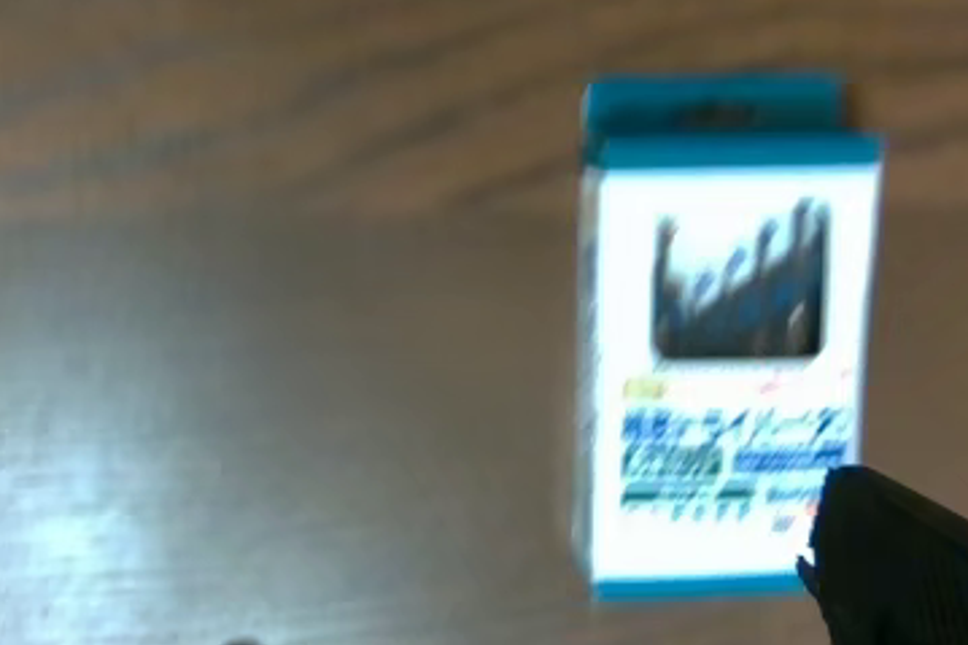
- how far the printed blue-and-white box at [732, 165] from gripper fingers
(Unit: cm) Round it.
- 17 centimeters
